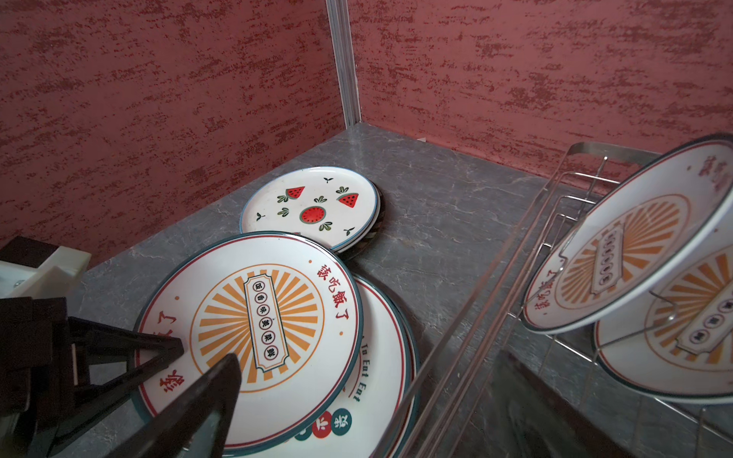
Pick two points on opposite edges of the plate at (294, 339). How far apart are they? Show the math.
Physical size ≈ 19.7 cm
Edge pixels: (157, 291), (345, 383)
Apparent size = √((345 - 157)² + (383 - 291)²) = 209 px
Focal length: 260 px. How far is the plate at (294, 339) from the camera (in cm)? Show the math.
Depth = focal length · physical size / apparent size = 260 · 19.7 / 209 = 24.5 cm
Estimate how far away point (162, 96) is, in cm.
44.0
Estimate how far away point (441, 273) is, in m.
0.328
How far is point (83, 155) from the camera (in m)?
0.402
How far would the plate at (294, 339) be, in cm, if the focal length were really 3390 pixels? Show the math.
Depth = focal length · physical size / apparent size = 3390 · 19.7 / 209 = 319.5 cm
